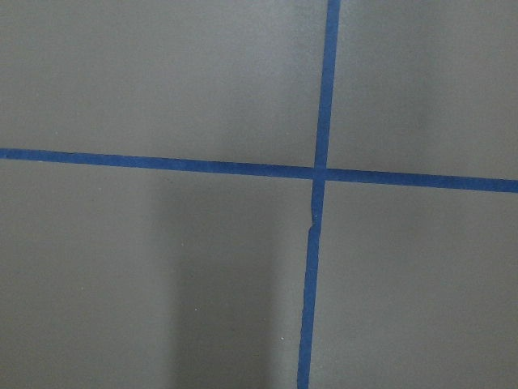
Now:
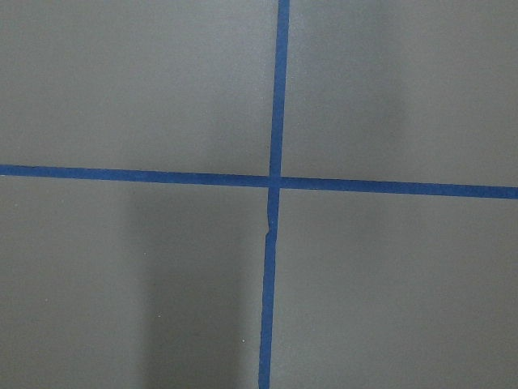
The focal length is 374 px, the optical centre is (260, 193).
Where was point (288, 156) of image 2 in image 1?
[335, 146]
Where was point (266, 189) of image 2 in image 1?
[311, 181]
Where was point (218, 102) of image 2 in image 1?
[261, 88]
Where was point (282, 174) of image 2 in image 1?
[327, 166]
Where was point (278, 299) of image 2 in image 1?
[320, 297]
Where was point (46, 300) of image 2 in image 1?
[82, 288]
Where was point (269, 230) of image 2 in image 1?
[312, 224]
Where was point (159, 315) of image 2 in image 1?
[195, 308]
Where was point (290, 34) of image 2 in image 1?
[341, 15]
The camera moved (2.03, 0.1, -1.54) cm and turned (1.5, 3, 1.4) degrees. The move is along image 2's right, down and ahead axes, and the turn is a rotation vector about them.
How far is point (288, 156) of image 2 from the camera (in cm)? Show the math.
Match in image 1: (335, 146)
Lens distortion: small
With the camera's turn undone = (335, 146) rotated by (-1.5, -3, -1.4) degrees = (314, 155)
Parallax in x = 314 - 288 = 26 px
Pixels from centre = 314 - 260 = 54 px
Depth = (focal length * move right - pixels from centre * move ahead) / parallax = (374 * 2.03 - 54 * (-1.54)) / 26 = (759.22 - (-83.16)) / 26 = 842.38 / 26 = 32.4 cm
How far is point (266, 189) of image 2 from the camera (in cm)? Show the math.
Match in image 1: (311, 181)
Lens distortion: small
With the camera's turn undone = (311, 181) rotated by (-1.5, -3, -1.4) degrees = (291, 190)
Parallax in x = 291 - 266 = 25 px
Pixels from centre = 291 - 260 = 31 px
Depth = (focal length * move right - pixels from centre * move ahead) / parallax = (374 * 2.03 - 31 * (-1.54)) / 25 = (759.22 - (-47.74)) / 25 = 806.96 / 25 = 32.3 cm
